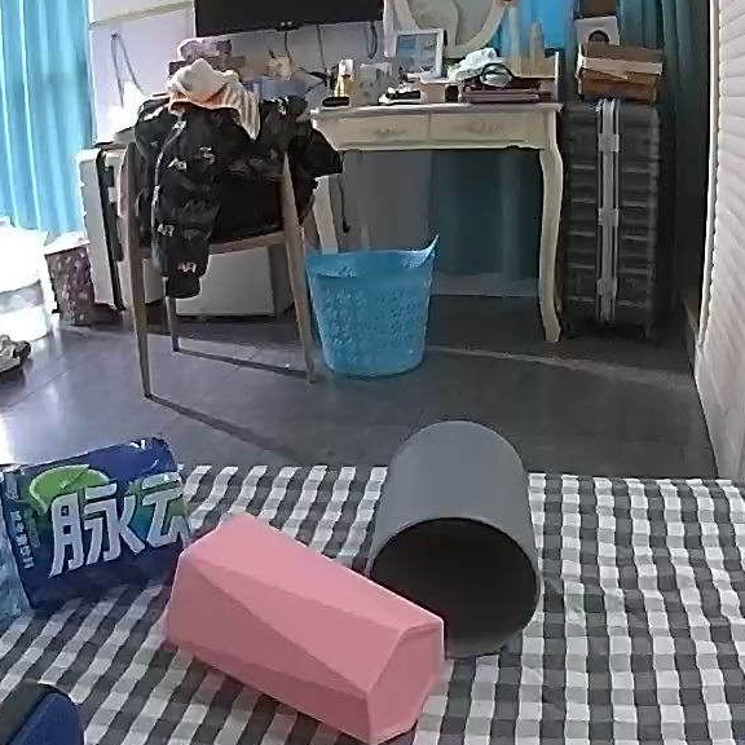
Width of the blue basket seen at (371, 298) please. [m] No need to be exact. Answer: 0.30 m
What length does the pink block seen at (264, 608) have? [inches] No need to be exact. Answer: 4 in
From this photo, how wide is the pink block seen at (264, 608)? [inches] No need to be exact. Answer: 2 in
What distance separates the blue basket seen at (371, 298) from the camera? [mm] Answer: 2037 mm
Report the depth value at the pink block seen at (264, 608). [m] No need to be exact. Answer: 0.28 m
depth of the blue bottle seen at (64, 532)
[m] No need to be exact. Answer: 0.35 m
